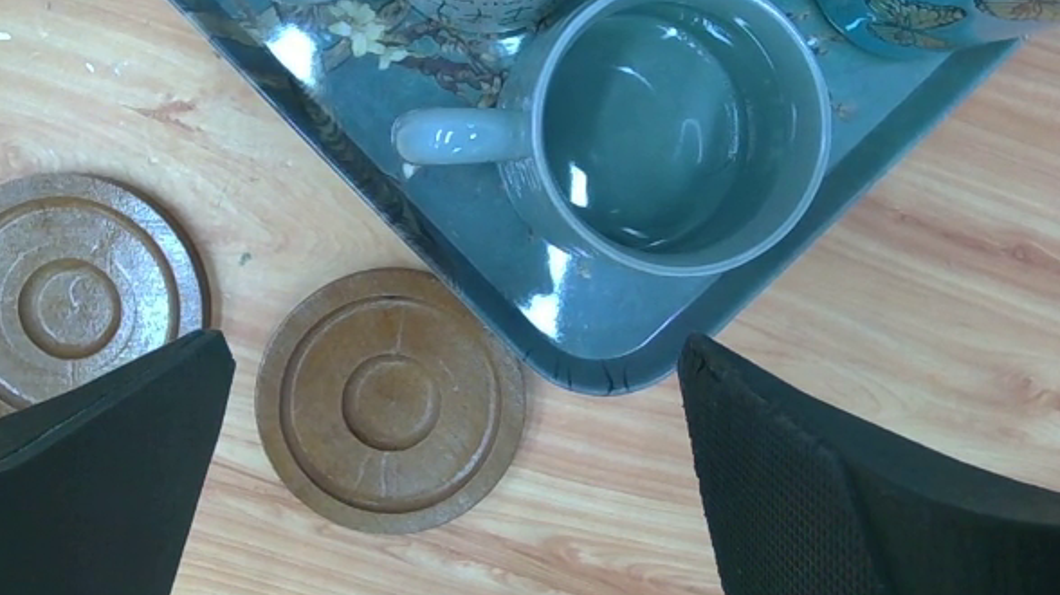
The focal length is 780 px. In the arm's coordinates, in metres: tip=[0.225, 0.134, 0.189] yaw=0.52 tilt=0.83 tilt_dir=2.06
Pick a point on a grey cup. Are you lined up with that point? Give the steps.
Grey cup: at (675, 116)
Where the gripper would land, going straight down: (450, 281)
Offset right in the image ≈ 0.091 m
Offset up in the image ≈ 0.066 m
Image right, in the arm's axes = (cos(yaw), sin(yaw)) = (cos(0.52), sin(0.52)) = (0.868, 0.497)
Image up, in the arm's axes = (-sin(yaw), cos(yaw)) = (-0.497, 0.868)
Move = offset right * image right + offset up * image up = 0.091 * (0.868, 0.497) + 0.066 * (-0.497, 0.868) = (0.046, 0.103) m
New position = tip + move = (0.225, 0.134) + (0.046, 0.103) = (0.271, 0.237) m
Length of the move = sqrt(0.046^2 + 0.103^2) = 0.113 m
Lined up (within 0.02 m)? 0.113 >= 0.02, so no
